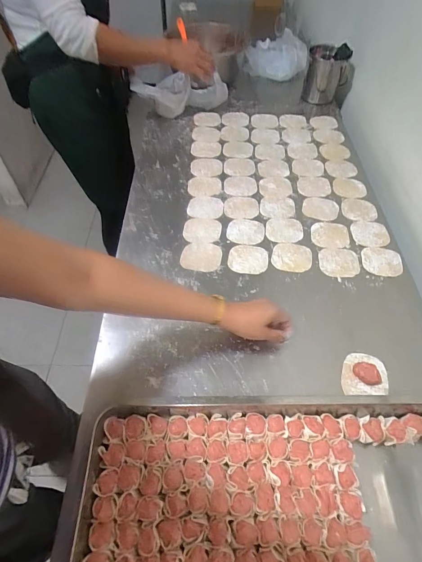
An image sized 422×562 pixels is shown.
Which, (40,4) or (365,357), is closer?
(365,357)

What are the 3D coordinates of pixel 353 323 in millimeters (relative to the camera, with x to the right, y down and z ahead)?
(261, 77, 600)

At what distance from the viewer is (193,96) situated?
107.0 centimetres

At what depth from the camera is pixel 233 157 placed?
2.919 feet

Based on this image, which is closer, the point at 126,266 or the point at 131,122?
the point at 126,266

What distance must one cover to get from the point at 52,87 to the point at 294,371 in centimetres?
103.0

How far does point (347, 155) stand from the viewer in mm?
870

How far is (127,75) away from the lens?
0.938m

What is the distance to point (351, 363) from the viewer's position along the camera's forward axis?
21.63 inches

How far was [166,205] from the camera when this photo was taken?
78.9 cm

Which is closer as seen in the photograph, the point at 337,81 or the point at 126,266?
the point at 126,266

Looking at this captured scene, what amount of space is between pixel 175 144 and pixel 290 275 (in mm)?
559

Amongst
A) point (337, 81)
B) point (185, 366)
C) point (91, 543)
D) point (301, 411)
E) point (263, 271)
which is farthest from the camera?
point (337, 81)

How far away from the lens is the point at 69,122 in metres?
1.035

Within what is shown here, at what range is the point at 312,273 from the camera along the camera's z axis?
66.5 centimetres

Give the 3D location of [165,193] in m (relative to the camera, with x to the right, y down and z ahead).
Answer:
(-0.112, -0.218, 0.811)

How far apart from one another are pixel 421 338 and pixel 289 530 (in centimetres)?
38.7

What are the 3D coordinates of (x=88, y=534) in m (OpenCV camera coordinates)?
(-0.148, 0.307, 0.396)

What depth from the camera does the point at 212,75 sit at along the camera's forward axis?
997mm

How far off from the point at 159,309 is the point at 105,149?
2.845 ft

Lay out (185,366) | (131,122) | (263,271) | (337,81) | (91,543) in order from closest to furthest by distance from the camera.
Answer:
(91,543)
(185,366)
(263,271)
(337,81)
(131,122)

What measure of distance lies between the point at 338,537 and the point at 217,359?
278 mm

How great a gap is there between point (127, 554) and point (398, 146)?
1.224 meters
